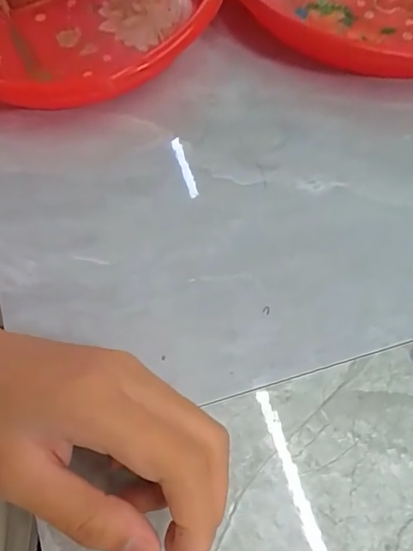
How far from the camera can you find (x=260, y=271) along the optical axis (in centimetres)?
24.5

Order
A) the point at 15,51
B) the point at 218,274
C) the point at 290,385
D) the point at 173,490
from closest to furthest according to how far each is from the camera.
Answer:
the point at 173,490 → the point at 290,385 → the point at 218,274 → the point at 15,51

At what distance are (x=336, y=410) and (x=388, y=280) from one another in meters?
0.073

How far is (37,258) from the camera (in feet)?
0.824

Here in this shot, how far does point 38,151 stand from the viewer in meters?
0.291

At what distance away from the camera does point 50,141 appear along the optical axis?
0.971 feet

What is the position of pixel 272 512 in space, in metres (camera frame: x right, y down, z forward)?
(0.027, 0.100, 0.189)

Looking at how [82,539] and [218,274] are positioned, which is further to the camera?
[218,274]

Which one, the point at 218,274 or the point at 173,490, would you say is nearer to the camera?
the point at 173,490

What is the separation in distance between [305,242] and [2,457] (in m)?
0.175

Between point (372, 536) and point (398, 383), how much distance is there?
2.66 inches

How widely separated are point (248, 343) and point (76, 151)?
0.155 metres

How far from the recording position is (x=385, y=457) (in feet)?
0.651

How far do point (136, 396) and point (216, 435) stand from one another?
0.032 metres

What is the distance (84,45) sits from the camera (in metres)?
0.319

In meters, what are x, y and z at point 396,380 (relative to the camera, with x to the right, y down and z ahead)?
(0.086, 0.049, 0.215)

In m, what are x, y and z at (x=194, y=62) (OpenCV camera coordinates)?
(-0.008, -0.128, 0.315)

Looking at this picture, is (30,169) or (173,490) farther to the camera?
(30,169)

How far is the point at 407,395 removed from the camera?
211mm

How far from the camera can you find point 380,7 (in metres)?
0.337

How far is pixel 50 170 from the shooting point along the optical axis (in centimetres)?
28.3

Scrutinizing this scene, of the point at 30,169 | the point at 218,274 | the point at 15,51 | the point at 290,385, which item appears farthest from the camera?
the point at 15,51
